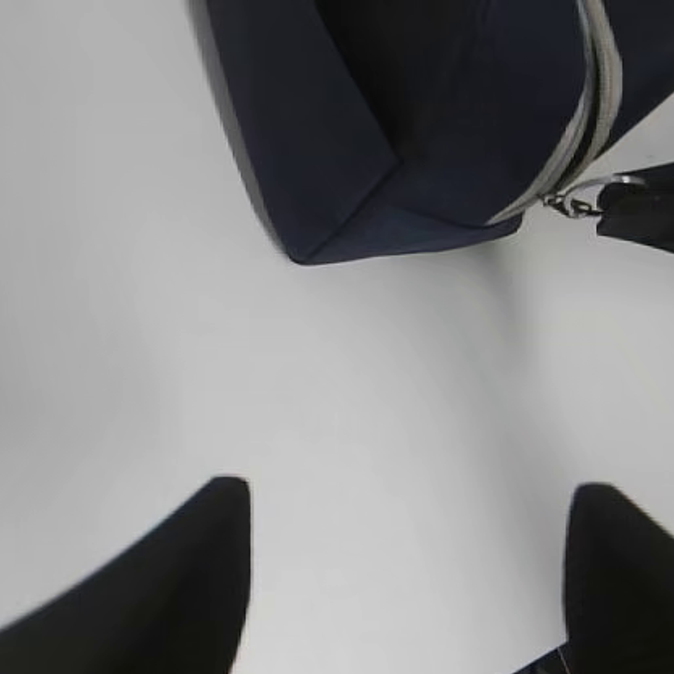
Down or up — which way should the gripper shift in the frame to approach the bag at (406, 125)?
Answer:
Up
Taking the bag at (406, 125) as the fixed target, in which direction, right or left, must the zipper at (589, 130) travel within the frame?
Answer:
Left
